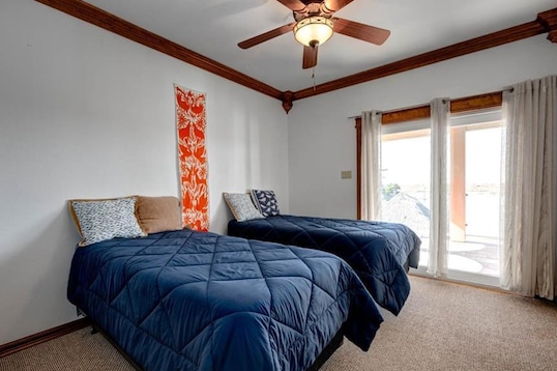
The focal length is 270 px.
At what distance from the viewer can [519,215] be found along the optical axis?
8.40 ft

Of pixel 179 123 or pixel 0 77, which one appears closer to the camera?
pixel 0 77

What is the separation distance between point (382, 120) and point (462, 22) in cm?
128

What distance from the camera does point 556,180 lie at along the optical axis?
243cm

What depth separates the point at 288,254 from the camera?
1686mm

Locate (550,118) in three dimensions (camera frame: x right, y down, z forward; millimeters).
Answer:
(2523, -613, 2431)

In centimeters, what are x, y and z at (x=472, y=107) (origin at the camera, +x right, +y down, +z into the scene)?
(216, -86, 294)

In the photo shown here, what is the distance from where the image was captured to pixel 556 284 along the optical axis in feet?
7.81

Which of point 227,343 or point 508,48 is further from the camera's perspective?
point 508,48

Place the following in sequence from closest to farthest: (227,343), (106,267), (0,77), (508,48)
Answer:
(227,343)
(106,267)
(0,77)
(508,48)

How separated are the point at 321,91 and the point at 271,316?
373 centimetres

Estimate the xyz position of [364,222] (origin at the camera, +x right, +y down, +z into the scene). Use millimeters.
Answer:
(1002, 432, 3019)

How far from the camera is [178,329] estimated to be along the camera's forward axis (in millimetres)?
1098

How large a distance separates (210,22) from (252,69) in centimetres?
108

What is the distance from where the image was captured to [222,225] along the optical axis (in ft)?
11.4

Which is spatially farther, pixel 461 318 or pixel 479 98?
pixel 479 98

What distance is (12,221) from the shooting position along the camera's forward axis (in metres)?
1.94

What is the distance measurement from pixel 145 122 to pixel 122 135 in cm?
27

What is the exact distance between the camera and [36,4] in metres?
2.15

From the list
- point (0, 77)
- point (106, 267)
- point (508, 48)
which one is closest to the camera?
point (106, 267)

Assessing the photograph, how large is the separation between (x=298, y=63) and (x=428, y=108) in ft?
5.52

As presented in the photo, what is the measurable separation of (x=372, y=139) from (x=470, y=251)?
1868 millimetres

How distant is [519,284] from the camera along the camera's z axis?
8.31 ft
